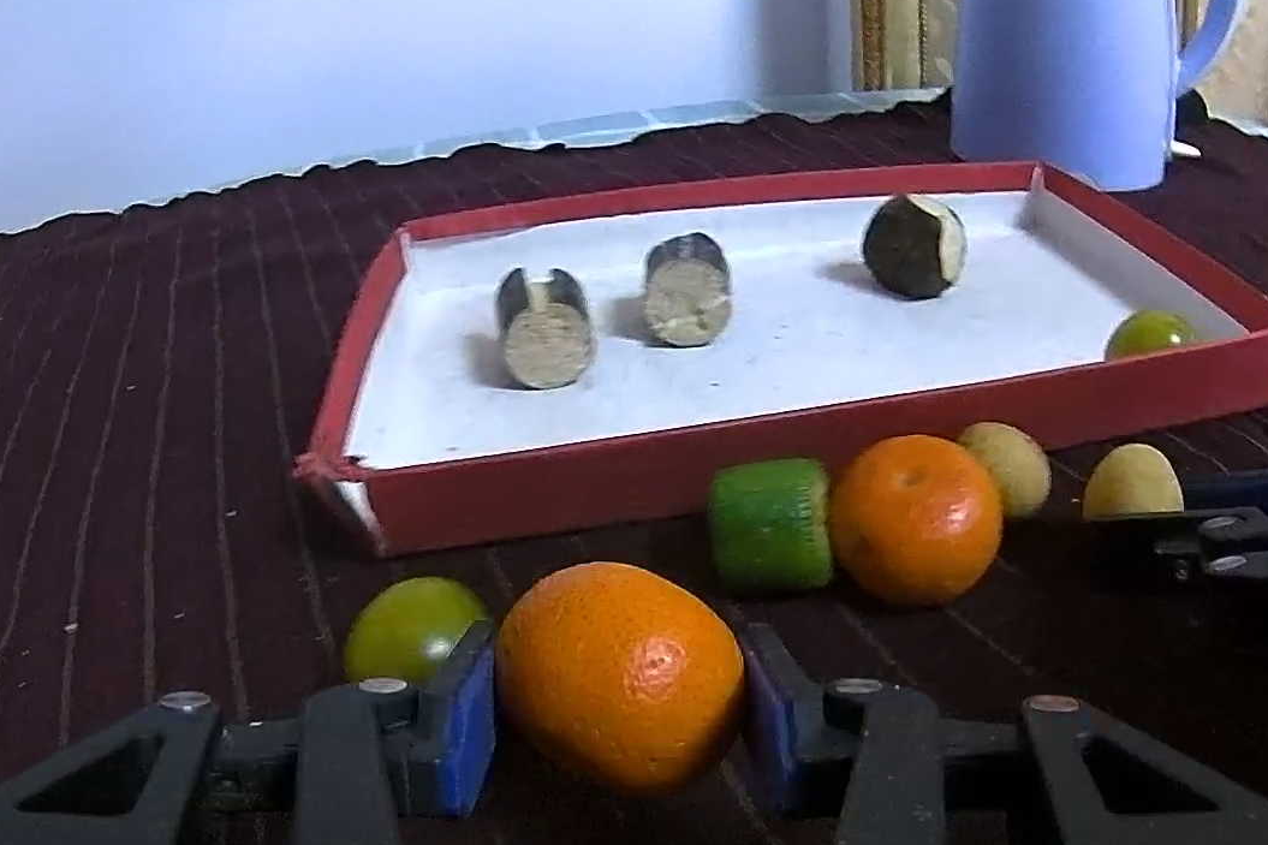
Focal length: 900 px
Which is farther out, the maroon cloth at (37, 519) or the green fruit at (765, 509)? the maroon cloth
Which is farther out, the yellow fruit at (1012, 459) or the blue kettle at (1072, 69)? the blue kettle
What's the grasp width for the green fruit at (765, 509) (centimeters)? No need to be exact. 3 cm
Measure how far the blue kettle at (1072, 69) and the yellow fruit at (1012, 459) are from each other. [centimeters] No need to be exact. 36 cm
